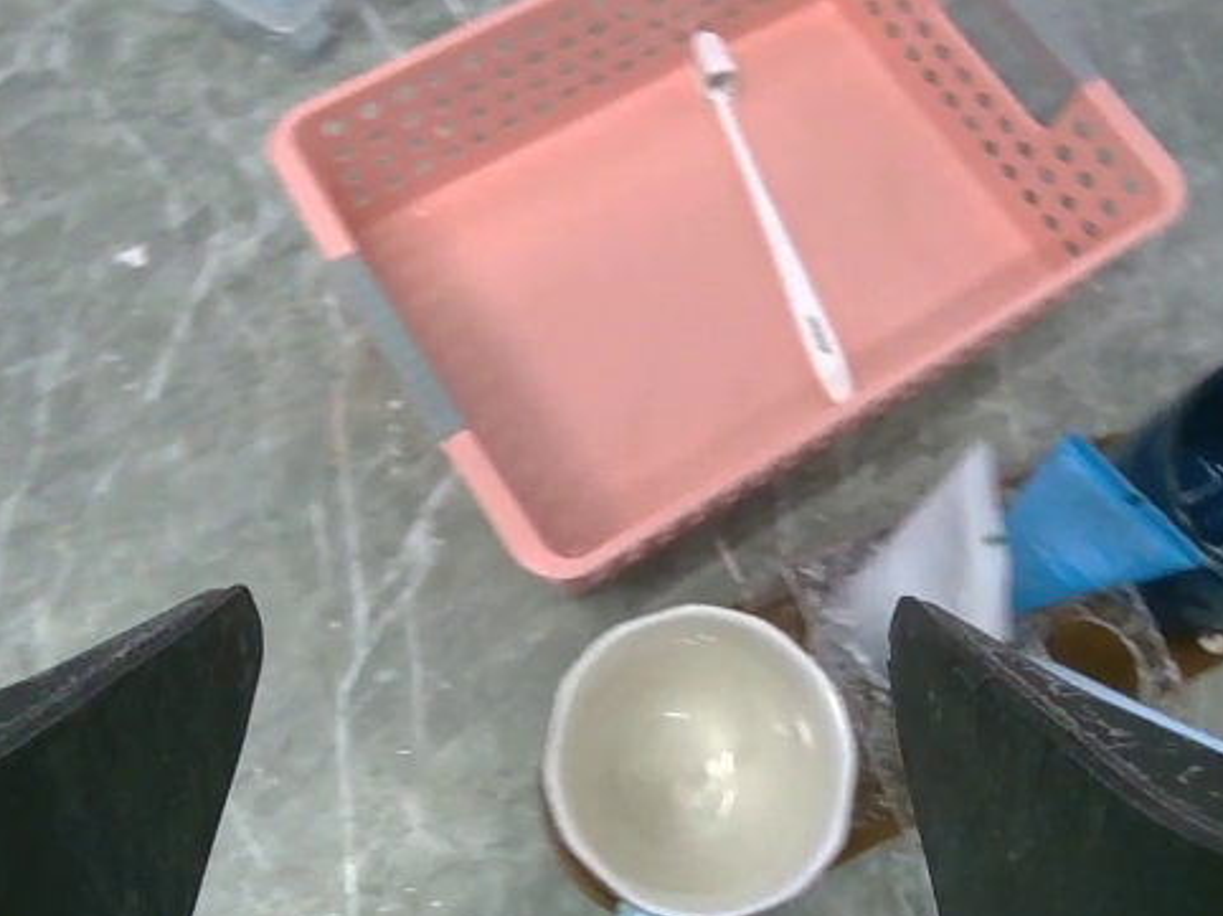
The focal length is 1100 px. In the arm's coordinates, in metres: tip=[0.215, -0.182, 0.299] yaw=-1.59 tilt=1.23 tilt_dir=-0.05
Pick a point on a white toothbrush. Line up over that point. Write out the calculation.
White toothbrush: at (711, 54)
Going straight down, the gripper lands at: (549, 748)
Error right in the picture: about 0.066 m
Error up in the picture: about 0.320 m
Picture right, in the arm's axes = (cos(yaw), sin(yaw)) = (cos(-1.59), sin(-1.59)) = (-0.019, -1.000)
Picture up, in the arm's axes = (-sin(yaw), cos(yaw)) = (1.000, -0.019)
Move = error right * picture right + error up * picture up = 0.066 * (-0.019, -1.000) + 0.320 * (1.000, -0.019) = (0.319, -0.072) m
New position = tip + move = (0.215, -0.182) + (0.319, -0.072) = (0.534, -0.254) m
Distance to move = sqrt(0.319^2 + (-0.072)^2) = 0.327 m
Lined up before moving (within 0.02 m)? 0.327 >= 0.02, so no
